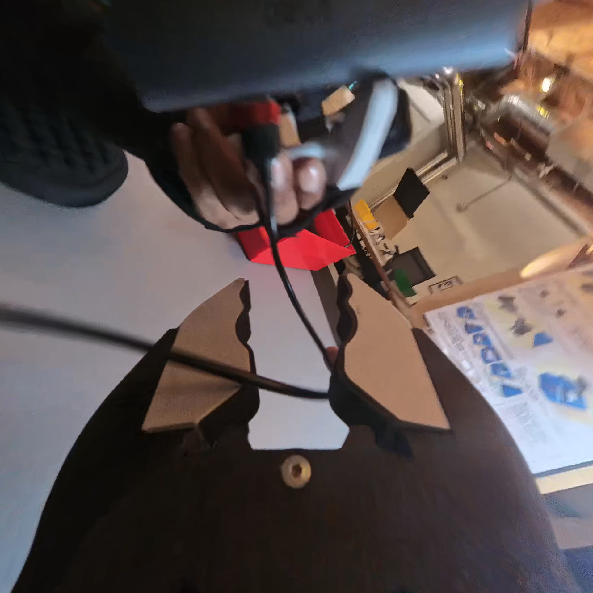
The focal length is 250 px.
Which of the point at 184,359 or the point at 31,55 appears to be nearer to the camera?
the point at 184,359

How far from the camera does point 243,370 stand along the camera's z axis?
75 millimetres

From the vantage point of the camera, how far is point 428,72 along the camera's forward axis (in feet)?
0.251

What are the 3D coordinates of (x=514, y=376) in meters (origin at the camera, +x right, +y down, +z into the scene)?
(0.374, 0.137, 0.427)

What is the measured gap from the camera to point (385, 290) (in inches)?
83.52

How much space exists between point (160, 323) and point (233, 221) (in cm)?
11.4

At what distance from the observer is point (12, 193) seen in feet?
0.571

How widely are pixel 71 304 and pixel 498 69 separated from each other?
5550 mm

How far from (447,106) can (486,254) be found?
93.67 inches

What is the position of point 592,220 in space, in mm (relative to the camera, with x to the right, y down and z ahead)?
(3795, -975, 3186)

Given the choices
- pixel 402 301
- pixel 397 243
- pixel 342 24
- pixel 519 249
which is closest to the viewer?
pixel 342 24

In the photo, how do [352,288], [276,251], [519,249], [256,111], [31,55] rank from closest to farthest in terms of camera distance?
[256,111]
[352,288]
[276,251]
[31,55]
[519,249]

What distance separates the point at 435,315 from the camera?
50.0cm

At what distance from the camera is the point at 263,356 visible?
307mm

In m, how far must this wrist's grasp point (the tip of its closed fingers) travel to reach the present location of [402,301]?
2.069

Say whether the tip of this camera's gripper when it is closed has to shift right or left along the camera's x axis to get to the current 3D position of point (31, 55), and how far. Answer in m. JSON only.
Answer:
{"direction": "left", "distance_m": 0.182}

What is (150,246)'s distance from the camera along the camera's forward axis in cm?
24.8

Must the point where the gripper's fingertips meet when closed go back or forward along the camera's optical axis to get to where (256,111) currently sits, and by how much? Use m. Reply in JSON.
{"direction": "back", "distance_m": 0.056}

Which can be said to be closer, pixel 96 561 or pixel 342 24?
pixel 96 561

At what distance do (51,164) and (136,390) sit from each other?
8.67 inches

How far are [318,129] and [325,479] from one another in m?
0.184

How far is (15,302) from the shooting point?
0.485 ft

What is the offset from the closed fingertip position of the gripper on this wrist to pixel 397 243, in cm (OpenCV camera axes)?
(199.8, -104.4, 477.0)

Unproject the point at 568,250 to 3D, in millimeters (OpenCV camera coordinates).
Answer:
(4047, -677, 3698)

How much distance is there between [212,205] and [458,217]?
5.396 meters

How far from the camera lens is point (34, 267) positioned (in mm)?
163

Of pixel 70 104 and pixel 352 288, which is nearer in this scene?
pixel 352 288
